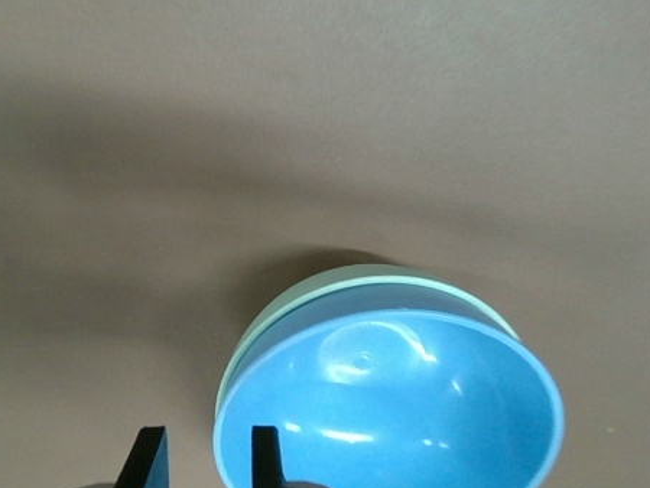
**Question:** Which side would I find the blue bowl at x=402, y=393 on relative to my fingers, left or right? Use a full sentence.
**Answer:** To reach the blue bowl, the hand has to go right.

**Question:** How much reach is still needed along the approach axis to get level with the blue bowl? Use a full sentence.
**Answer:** Along where the gripper points, the separation between its tips and the blue bowl is 3.7 in.

